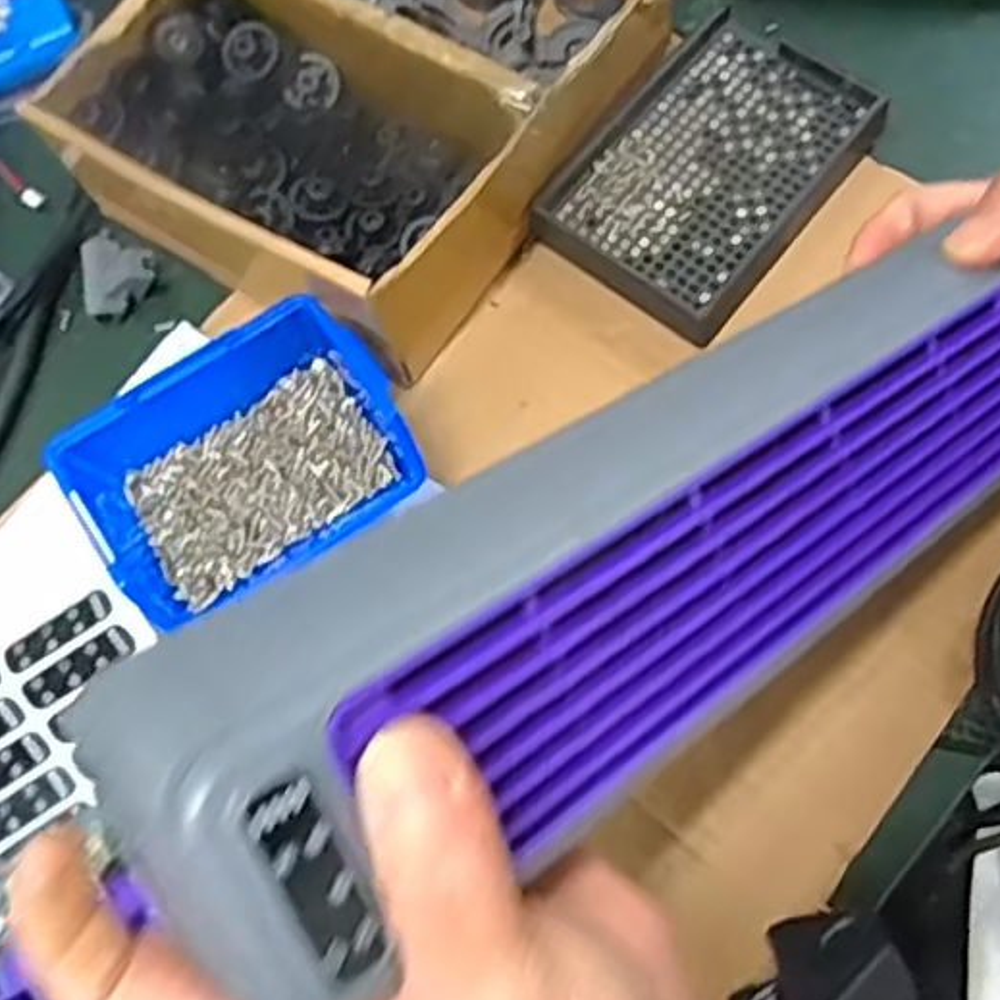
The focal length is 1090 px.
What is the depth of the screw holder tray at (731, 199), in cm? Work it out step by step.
Edges: (803, 52), (607, 287)
True span ≈ 12.9 cm
Span in the image = √((803 - 607)² + (287 - 52)²) = 306 px
Depth = focal length × true span / span in the image = 1090 × 12.9 / 306 = 46.0 cm
